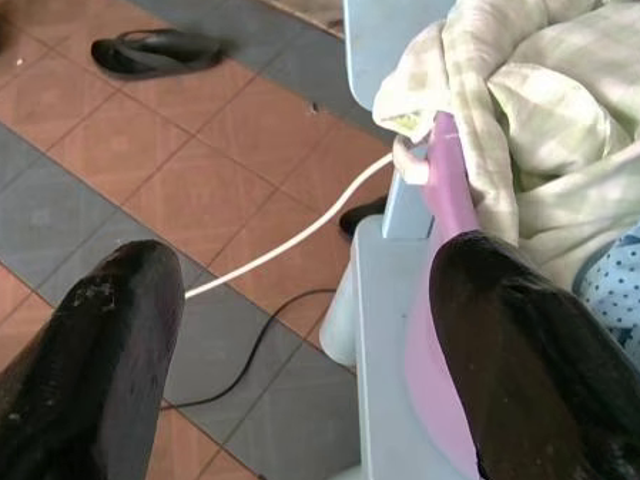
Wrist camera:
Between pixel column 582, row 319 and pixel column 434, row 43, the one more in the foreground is pixel column 582, row 319.
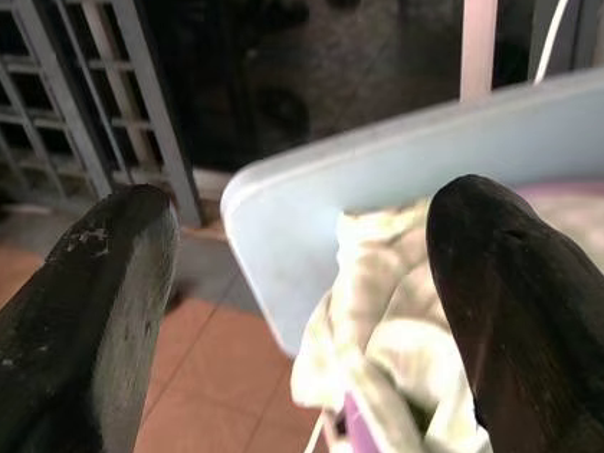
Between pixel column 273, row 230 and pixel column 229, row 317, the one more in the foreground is pixel column 273, row 230.
